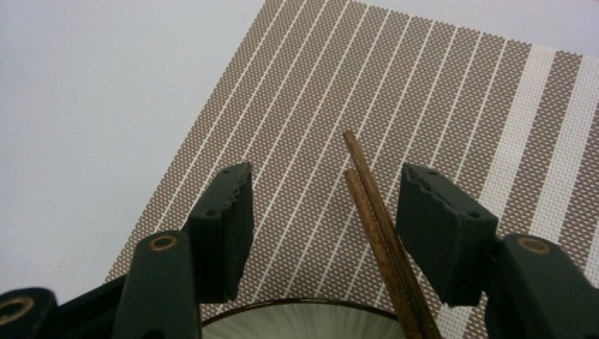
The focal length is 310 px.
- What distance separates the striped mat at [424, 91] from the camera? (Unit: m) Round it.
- 0.16 meters
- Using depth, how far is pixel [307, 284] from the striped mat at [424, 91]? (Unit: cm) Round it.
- 11 centimeters
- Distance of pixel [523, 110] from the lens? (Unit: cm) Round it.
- 15 centimeters
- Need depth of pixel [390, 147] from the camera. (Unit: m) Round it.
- 0.15 meters
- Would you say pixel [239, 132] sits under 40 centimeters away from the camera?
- Yes
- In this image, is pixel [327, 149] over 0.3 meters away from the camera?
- No
